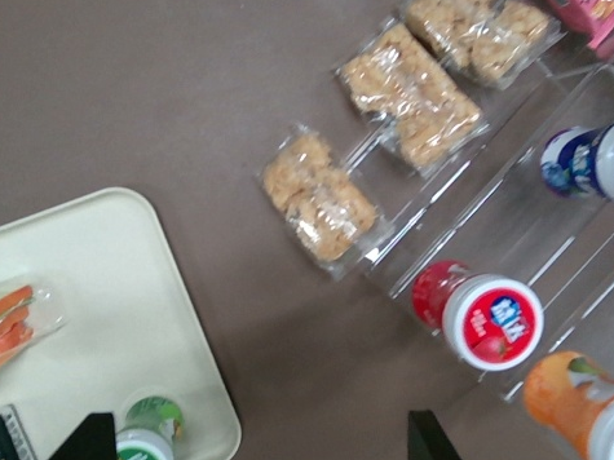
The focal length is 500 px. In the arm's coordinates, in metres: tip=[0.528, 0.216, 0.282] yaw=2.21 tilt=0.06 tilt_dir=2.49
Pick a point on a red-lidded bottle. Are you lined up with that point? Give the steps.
Red-lidded bottle: at (477, 314)
Spot straight below the gripper: (268, 269)
Offset right in the picture: about 0.118 m
Offset up in the picture: about -0.003 m
Picture right, in the arm's axes = (cos(yaw), sin(yaw)) = (cos(2.21), sin(2.21)) = (-0.597, 0.803)
Picture up, in the arm's axes = (-sin(yaw), cos(yaw)) = (-0.803, -0.597)
Move = offset right * picture right + offset up * picture up = 0.118 * (-0.597, 0.803) + (-0.003) * (-0.803, -0.597) = (-0.068, 0.097) m
New position = tip + move = (0.528, 0.216) + (-0.068, 0.097) = (0.460, 0.313) m
Length of the move = sqrt((-0.068)^2 + 0.097^2) = 0.118 m
Lined up (within 0.02 m)? 0.118 >= 0.02, so no
